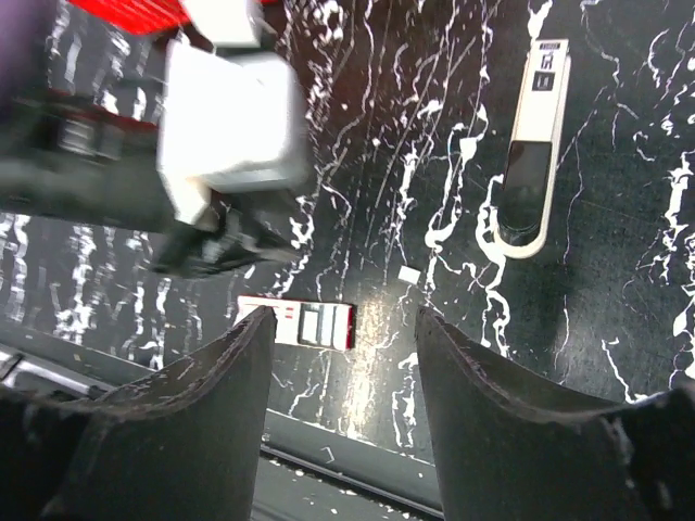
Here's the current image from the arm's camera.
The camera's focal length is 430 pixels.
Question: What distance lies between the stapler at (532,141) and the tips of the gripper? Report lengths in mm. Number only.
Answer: 200

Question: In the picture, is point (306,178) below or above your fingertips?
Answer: above

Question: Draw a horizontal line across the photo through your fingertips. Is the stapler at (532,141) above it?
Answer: yes

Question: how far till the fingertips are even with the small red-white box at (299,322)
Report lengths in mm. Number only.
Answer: 124

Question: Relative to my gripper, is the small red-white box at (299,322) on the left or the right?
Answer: left

